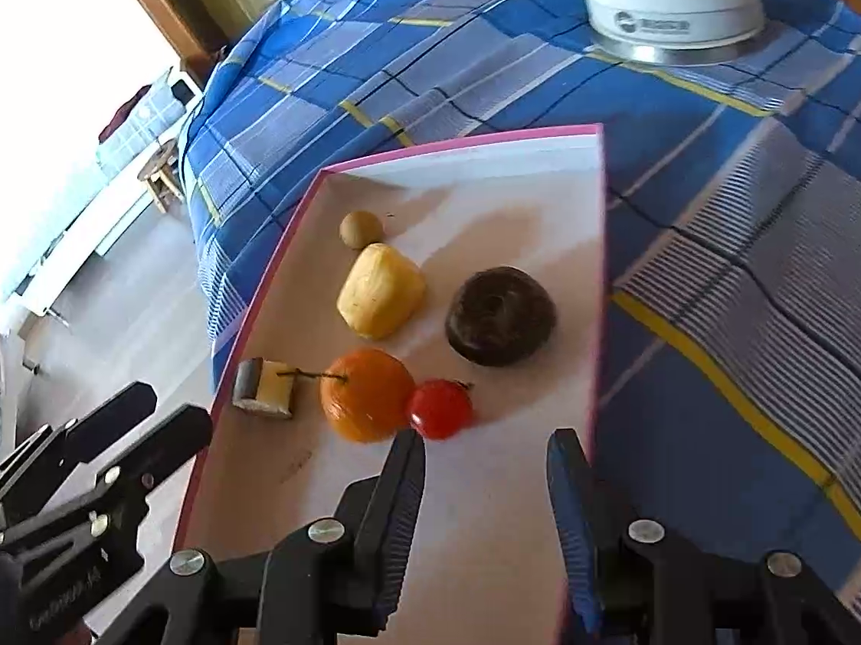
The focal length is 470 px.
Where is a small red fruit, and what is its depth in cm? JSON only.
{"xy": [441, 408], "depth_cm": 18.1}
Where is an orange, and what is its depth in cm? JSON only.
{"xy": [365, 405], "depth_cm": 18.3}
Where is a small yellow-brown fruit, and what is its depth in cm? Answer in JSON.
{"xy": [361, 226], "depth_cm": 26.1}
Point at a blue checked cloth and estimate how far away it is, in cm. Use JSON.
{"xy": [811, 194], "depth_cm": 19.7}
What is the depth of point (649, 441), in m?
0.168
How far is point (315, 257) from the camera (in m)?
0.283
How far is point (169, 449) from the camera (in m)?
0.140
